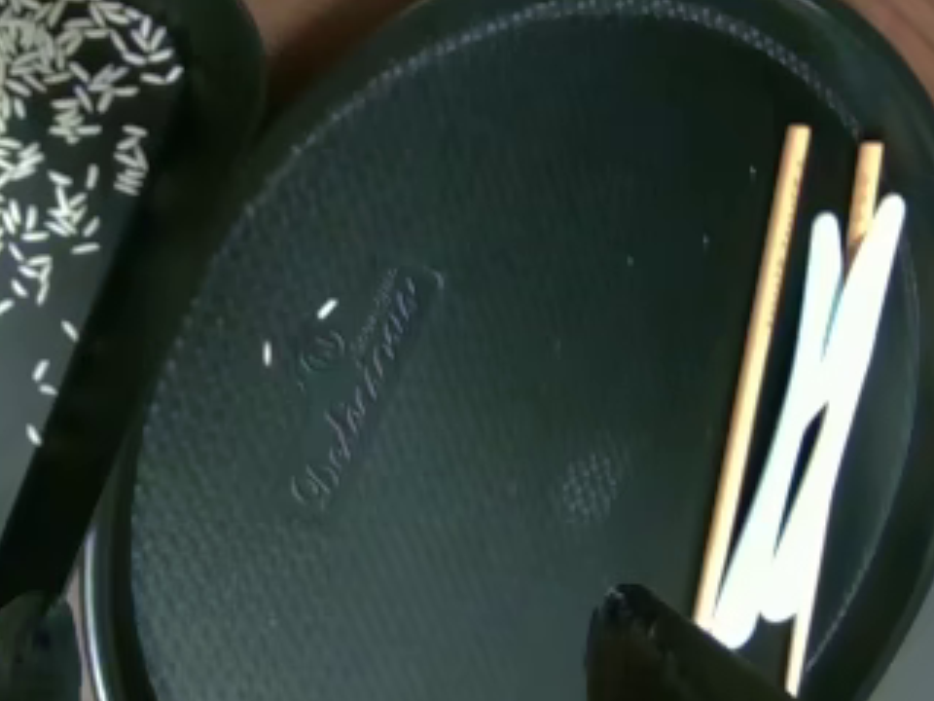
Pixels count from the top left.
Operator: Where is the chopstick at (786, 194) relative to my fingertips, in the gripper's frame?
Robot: right: 6.4 inches / down: 1.7 inches / forward: 10.0 inches
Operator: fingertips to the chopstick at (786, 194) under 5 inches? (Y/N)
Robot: N
